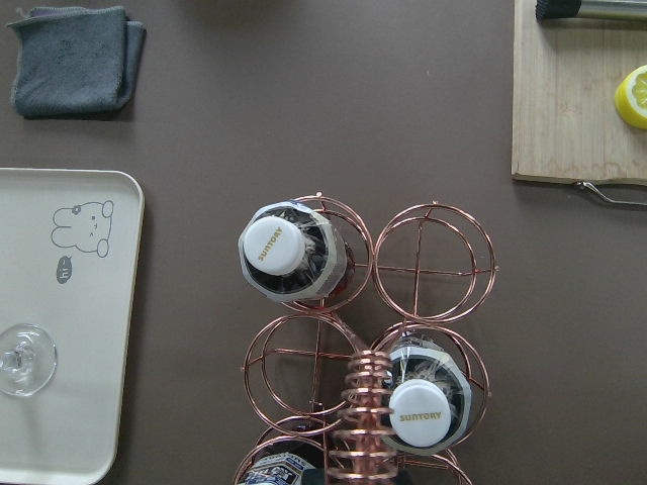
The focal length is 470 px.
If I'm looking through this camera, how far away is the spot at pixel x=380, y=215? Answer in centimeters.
47.3 centimeters
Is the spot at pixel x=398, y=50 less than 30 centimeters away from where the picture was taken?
no
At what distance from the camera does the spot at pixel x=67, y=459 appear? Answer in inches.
17.5 inches
